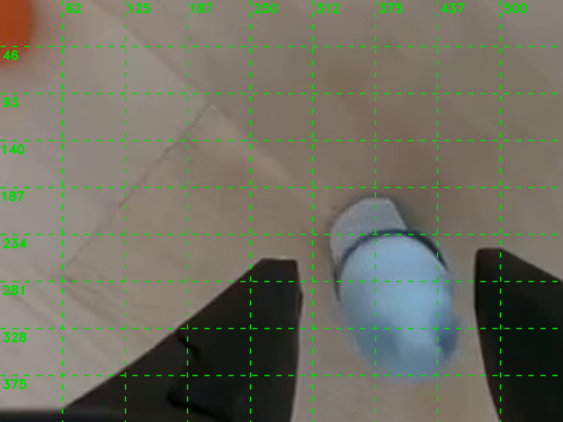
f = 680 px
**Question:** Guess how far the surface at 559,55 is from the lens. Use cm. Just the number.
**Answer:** 11.9

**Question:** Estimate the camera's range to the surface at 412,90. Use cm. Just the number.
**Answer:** 12.2

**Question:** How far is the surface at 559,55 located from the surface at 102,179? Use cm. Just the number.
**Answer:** 8.9

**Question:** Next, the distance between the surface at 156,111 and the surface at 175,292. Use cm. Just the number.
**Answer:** 3.6

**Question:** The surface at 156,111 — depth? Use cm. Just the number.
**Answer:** 12.6

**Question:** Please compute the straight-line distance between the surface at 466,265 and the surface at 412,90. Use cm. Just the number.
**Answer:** 3.6

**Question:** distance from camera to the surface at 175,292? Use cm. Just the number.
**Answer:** 13.5

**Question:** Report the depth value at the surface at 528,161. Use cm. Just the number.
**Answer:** 12.4

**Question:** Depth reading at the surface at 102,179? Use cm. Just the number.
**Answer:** 13.0

